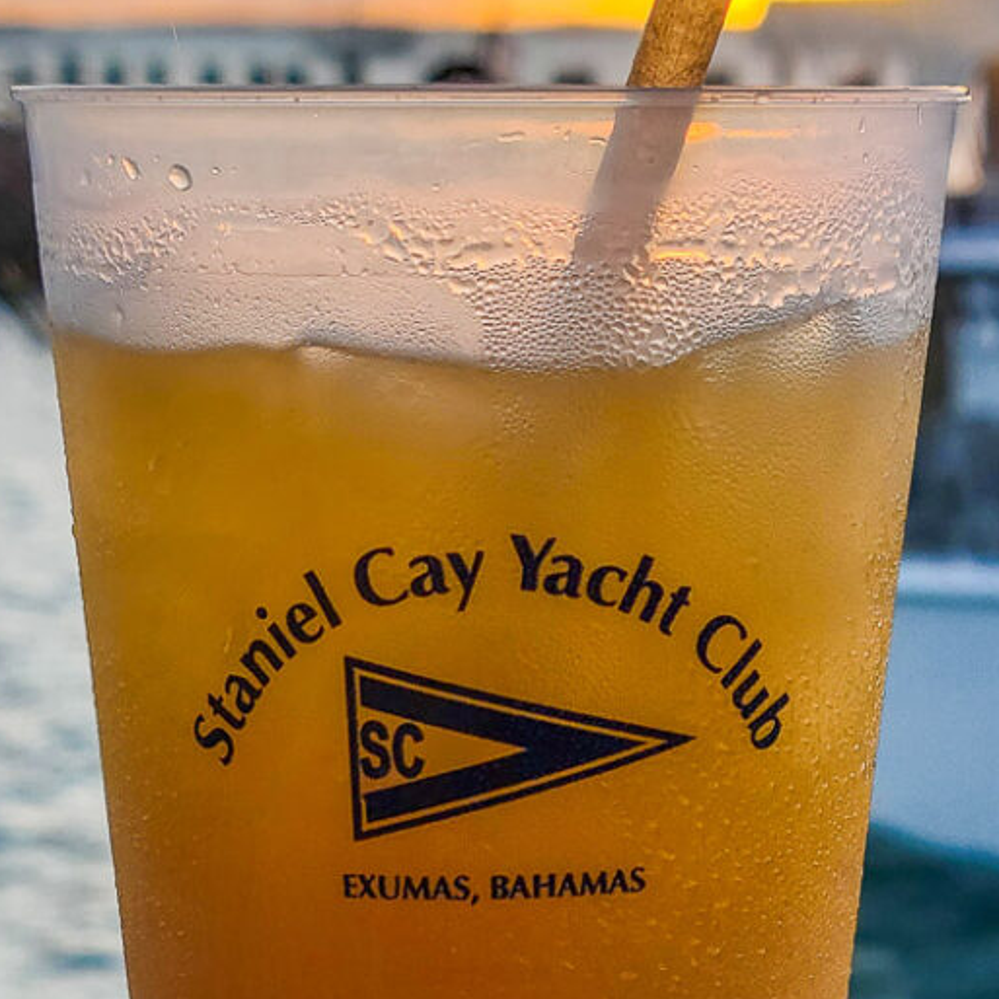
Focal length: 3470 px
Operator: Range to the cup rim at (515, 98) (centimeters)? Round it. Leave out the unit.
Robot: 31
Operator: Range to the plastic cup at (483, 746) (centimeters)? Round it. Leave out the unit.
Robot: 32
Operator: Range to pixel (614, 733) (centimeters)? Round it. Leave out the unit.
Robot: 32
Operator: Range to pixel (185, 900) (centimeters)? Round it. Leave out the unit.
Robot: 34
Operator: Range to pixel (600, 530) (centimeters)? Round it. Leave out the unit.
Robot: 32
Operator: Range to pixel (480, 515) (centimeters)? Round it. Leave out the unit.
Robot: 32
